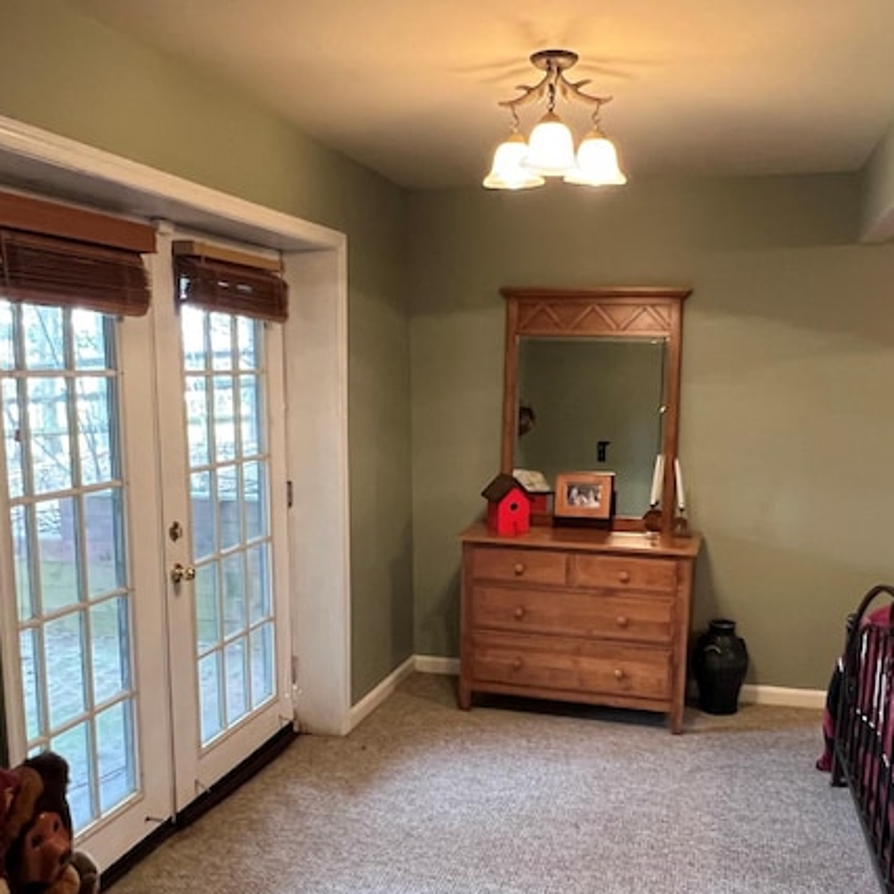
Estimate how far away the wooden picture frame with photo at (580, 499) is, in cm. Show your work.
Edge pixels: (554, 495), (614, 495)
Real size ≈ 27.5 cm
Size in the image = 614 − 554 = 60 px
Focal length ≈ 920 px
Distance = focal length × real size ÷ size in the image = 920 × 27.5 ÷ 60 = 421.7 cm
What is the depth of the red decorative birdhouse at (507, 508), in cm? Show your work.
Edge pixels: (506, 473), (506, 536)
Real size ≈ 28.0 cm
Size in the image = 536 − 473 = 63 px
Distance = focal length × real size ÷ size in the image = 920 × 28.0 ÷ 63 = 408.9 cm
